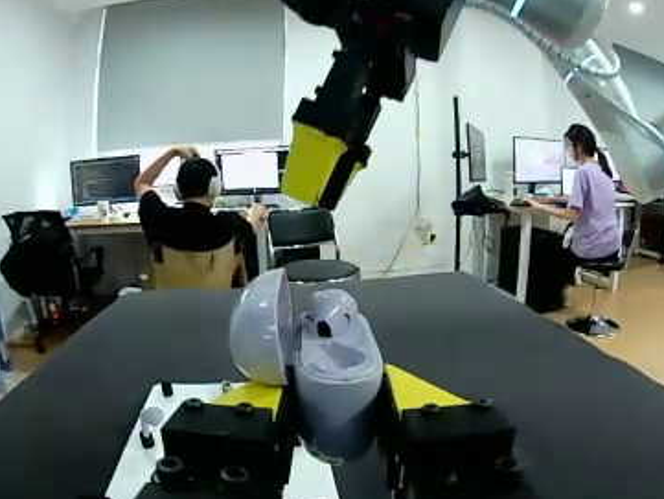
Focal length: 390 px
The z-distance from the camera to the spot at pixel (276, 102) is 269.2 cm.
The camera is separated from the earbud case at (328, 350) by 10.7 cm.
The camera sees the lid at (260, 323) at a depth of 10.1 cm.
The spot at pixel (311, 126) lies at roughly 17.7 cm from the camera.
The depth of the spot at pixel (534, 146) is 255.3 cm.
